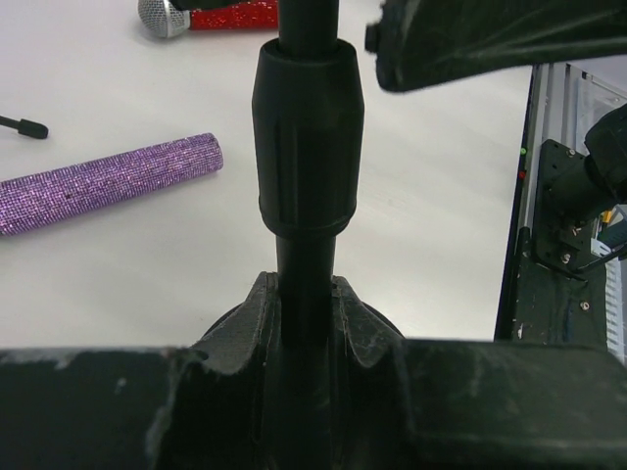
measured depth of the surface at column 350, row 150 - 8 centimetres
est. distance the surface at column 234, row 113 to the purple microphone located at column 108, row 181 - 16 centimetres
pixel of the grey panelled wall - Not found
